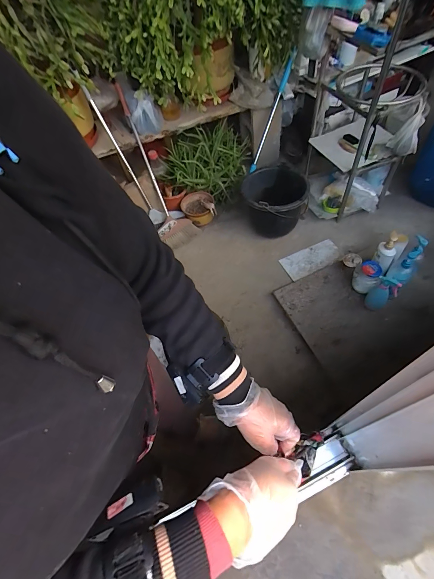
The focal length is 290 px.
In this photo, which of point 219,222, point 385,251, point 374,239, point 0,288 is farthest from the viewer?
point 219,222

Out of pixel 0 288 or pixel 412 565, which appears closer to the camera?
pixel 0 288

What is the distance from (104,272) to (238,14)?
48.72 inches

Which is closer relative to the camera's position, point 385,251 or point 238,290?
point 385,251

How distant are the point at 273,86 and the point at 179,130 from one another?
52.8cm

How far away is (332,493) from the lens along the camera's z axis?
95.6 cm

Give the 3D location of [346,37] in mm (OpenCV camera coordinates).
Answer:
(444, -850, 987)

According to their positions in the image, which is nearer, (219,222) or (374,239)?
(374,239)

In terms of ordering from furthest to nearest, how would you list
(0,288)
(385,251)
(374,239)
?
(374,239), (385,251), (0,288)

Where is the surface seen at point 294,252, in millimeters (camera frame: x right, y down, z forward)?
(401, -188, 1471)

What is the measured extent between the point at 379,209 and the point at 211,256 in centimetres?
92.7

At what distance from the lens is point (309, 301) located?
1.27 metres

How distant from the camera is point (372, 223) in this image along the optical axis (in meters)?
1.50

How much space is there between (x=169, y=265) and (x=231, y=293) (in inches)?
42.00

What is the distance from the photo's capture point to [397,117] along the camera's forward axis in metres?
1.42

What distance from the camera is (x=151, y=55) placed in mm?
1236

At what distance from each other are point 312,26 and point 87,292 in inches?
54.79

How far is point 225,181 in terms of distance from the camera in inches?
62.83

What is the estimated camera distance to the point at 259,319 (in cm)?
131.1

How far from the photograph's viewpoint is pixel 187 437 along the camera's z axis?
3.350 ft

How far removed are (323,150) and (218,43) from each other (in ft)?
2.04

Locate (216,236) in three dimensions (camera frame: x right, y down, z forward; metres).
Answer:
(0.005, -0.295, 1.643)

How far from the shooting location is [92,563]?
0.734 feet
